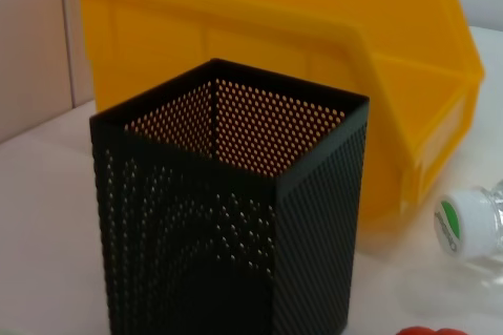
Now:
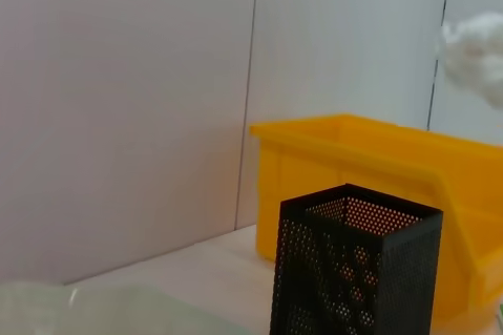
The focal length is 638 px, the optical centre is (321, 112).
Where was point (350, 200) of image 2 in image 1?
[220, 83]
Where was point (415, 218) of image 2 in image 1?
[325, 111]
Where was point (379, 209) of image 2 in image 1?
[268, 97]
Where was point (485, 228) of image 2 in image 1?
[408, 80]
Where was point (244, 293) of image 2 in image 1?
[84, 212]
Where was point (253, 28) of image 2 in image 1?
out of view
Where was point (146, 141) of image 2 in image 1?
out of view
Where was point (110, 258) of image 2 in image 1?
out of view
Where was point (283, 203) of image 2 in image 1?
[96, 119]
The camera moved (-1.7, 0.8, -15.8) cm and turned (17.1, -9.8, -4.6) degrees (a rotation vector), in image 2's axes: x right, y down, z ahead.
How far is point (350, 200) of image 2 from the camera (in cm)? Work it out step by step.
Same point in image 1: (220, 83)
Lens distortion: small
With the camera's turn undone = (220, 83) rotated by (-17.1, 9.8, 4.6) degrees = (324, 273)
Parallax in y = 273 - 200 = 73 px
Pixels from centre = 273 - 112 = 161 px
Depth = (focal length × move down - pixels from centre × move ahead) / parallax = (638 × 0.8 - 161 × (-15.8)) / 73 = (510.4 - (-2543.8)) / 73 = 3054.2 / 73 = 41.8 cm
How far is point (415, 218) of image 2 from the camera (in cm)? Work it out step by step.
Same point in image 1: (325, 111)
Lens distortion: small
With the camera's turn undone = (325, 111) rotated by (-17.1, 9.8, 4.6) degrees = (431, 314)
Parallax in y = 314 - 218 = 96 px
Pixels from centre = 314 - 112 = 202 px
Depth = (focal length × move down - pixels from centre × move ahead) / parallax = (638 × 0.8 - 202 × (-15.8)) / 96 = (510.4 - (-3191.6)) / 96 = 3702 / 96 = 38.6 cm
